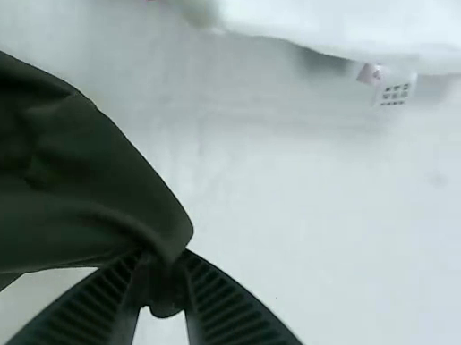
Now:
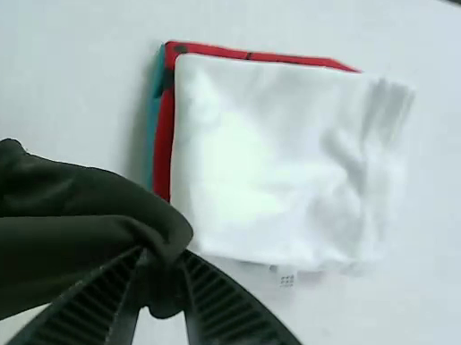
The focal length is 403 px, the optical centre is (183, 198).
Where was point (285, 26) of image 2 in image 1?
out of view
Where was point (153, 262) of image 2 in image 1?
on the gripper
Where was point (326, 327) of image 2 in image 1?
[426, 179]
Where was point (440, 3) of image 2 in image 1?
out of view
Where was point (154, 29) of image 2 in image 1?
out of view
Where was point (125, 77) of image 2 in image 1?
out of view
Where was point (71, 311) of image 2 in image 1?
on the gripper
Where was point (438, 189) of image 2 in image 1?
out of view
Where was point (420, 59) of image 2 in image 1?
out of view
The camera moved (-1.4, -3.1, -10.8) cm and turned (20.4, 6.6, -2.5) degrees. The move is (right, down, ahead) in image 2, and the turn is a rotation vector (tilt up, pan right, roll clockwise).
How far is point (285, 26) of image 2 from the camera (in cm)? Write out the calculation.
Same point in image 1: out of view, so can't triangulate
Depth ≈ 33.7 cm
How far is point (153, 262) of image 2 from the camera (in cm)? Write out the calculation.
Same point in image 1: it moves with the camera, so can't triangulate
Depth ≈ 12.9 cm
